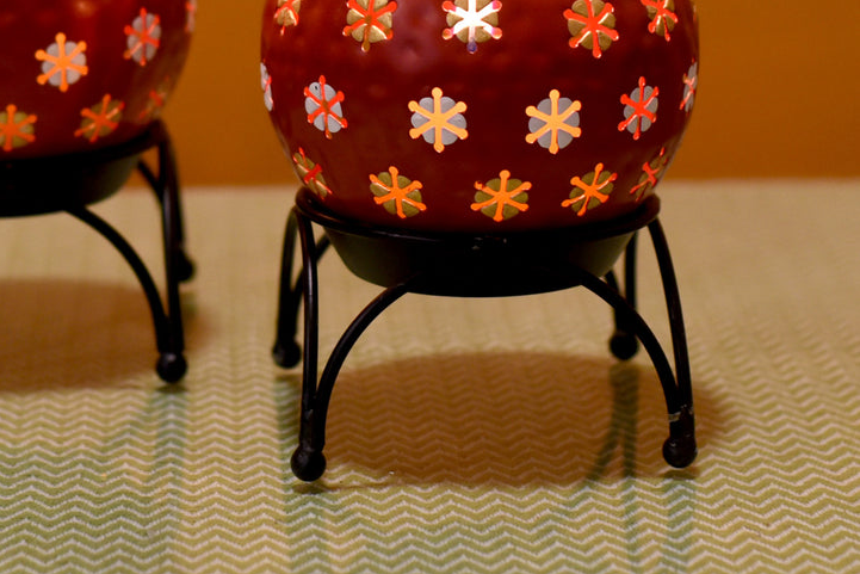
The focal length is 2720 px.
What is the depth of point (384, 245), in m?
0.62
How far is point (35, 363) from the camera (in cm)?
71.6
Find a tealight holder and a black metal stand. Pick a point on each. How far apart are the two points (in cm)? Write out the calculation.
Tealight holder: at (481, 109), depth ≈ 60.2 cm
Black metal stand: at (474, 279), depth ≈ 62.1 cm
Offset across the image ≈ 4.0 cm
Depth offset = 62.1 - 60.2 = 1.9 cm
Distance = sqrt(offset across the image^2 + depth offset^2) = sqrt(4.0^2 + 1.9^2) = 4.4 cm
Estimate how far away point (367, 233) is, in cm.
62.4
